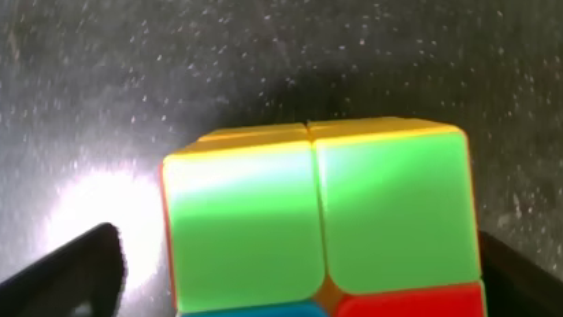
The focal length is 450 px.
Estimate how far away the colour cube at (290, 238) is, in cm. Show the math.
Real span ~ 4.8 cm
Opposite edges: (169, 247), (475, 226)
Span in pixels = sqrt((475 - 169)**2 + (247 - 226)**2) = 307 px
Distance from the camera = focal length * real span / span in pixels = 450 * 4.8 / 307 = 7.0 cm
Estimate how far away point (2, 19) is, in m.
0.119
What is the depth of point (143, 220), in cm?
11.8
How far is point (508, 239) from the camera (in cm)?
11.9
